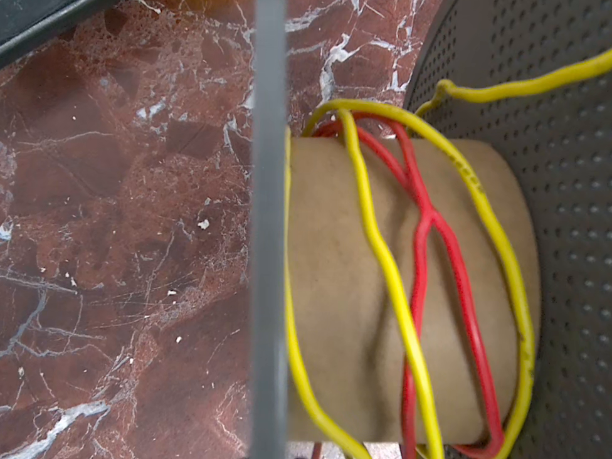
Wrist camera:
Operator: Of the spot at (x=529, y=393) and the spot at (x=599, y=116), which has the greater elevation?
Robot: the spot at (x=599, y=116)
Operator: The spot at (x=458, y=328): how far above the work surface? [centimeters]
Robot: approximately 14.0 cm
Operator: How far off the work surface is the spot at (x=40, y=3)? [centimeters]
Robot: approximately 3.8 cm
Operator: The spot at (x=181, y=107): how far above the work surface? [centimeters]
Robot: approximately 0.0 cm
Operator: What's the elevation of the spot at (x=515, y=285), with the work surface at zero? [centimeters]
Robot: approximately 14.2 cm
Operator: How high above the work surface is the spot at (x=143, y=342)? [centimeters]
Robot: approximately 0.0 cm
